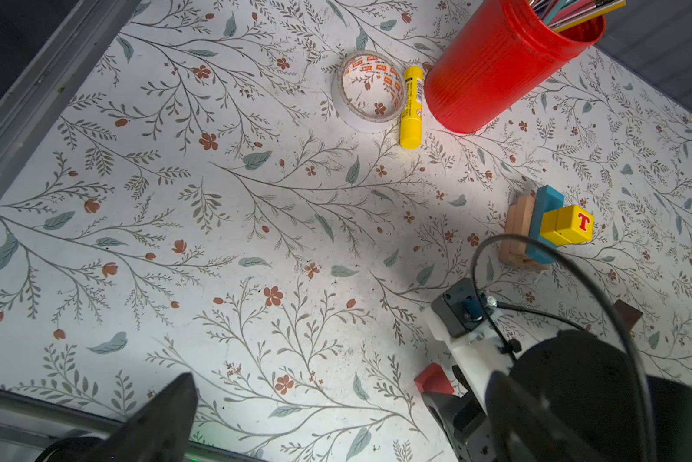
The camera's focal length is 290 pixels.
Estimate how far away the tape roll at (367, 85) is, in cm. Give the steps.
Actual span ≈ 9.8 cm
Opposite edges: (351, 126), (386, 57)
Apparent span = sqrt((386 - 351)^2 + (126 - 57)^2) = 77 px
Depth = focal length * actual span / apparent span = 290 * 9.8 / 77 = 36.9 cm
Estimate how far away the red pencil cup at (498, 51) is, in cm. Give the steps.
Actual span ≈ 9.9 cm
Opposite edges: (465, 25), (539, 84)
Apparent span = sqrt((539 - 465)^2 + (84 - 25)^2) = 95 px
Depth = focal length * actual span / apparent span = 290 * 9.9 / 95 = 30.2 cm
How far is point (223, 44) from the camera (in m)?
0.33
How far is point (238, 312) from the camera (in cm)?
28.3
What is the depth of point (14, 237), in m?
0.25
